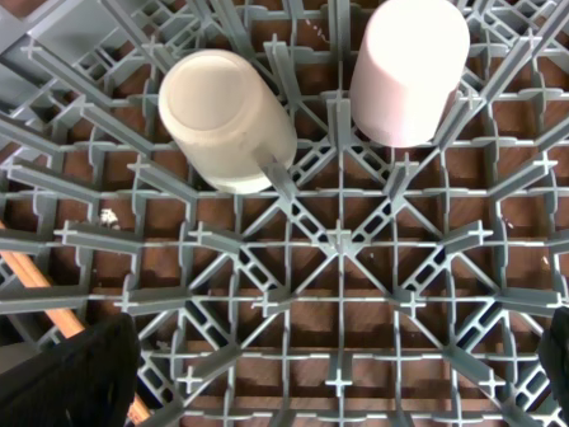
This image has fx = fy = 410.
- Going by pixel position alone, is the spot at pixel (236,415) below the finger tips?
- yes
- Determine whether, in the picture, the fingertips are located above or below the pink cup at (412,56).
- below
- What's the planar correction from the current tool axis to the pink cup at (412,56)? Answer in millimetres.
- right 41mm / up 48mm
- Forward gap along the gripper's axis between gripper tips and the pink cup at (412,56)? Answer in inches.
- 6.3in
